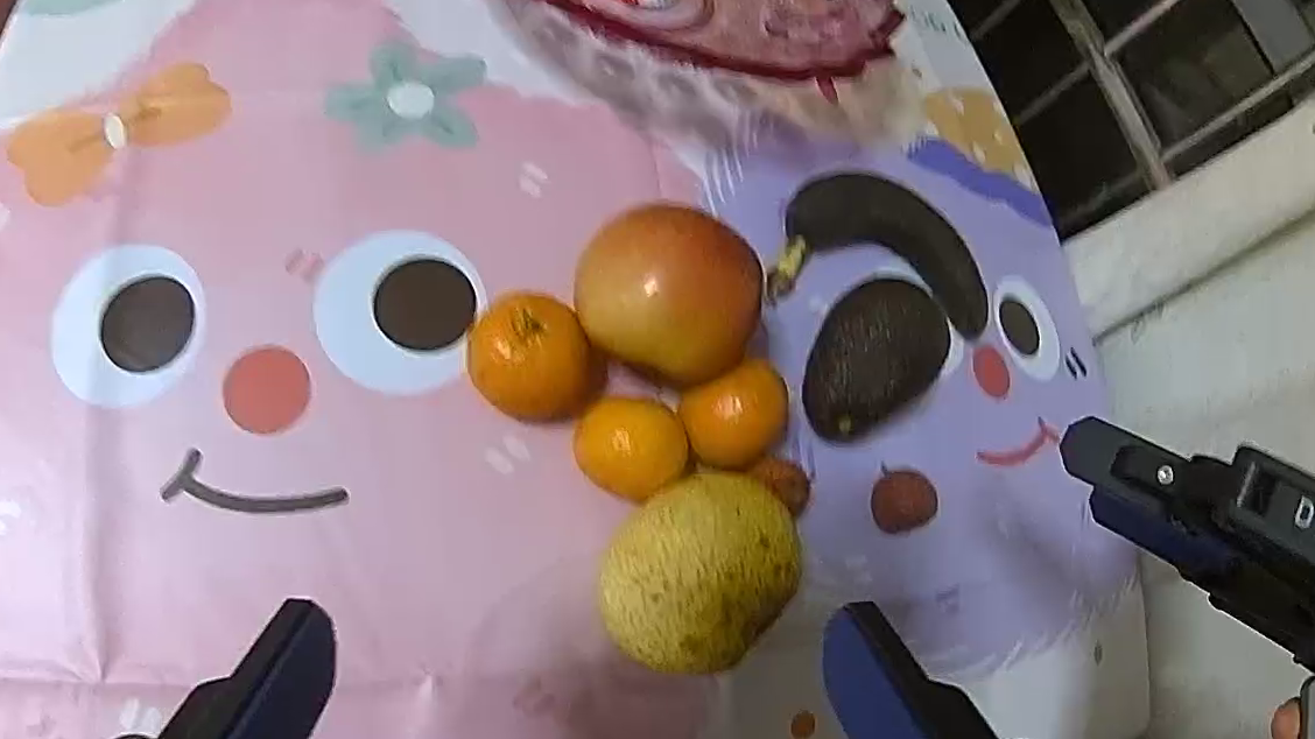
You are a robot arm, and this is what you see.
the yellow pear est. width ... 7 centimetres
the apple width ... 7 centimetres
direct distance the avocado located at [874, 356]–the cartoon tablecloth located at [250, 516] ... 25 centimetres
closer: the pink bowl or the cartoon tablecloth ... The cartoon tablecloth
